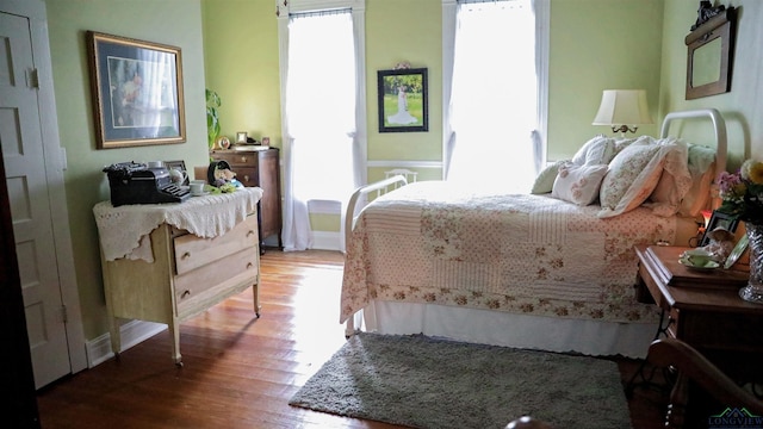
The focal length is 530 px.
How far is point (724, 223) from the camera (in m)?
2.25
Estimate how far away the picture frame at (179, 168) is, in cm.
343.0
